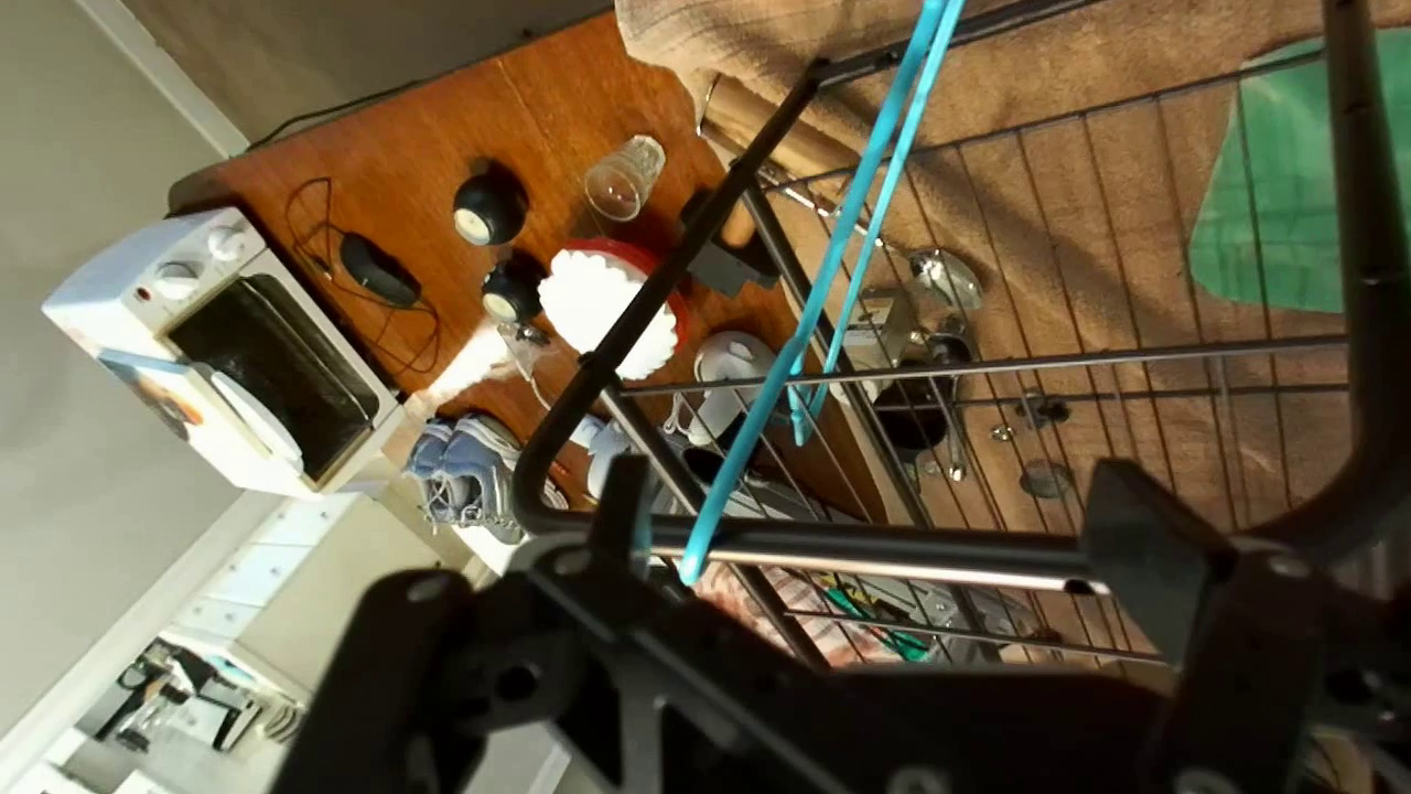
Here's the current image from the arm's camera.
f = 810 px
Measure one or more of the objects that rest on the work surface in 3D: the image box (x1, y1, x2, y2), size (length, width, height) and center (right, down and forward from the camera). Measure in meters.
- clear drinking glass: [584, 135, 666, 222]; [0.048, 0.042, 0.063]; [-0.062, -0.183, 0.665] m

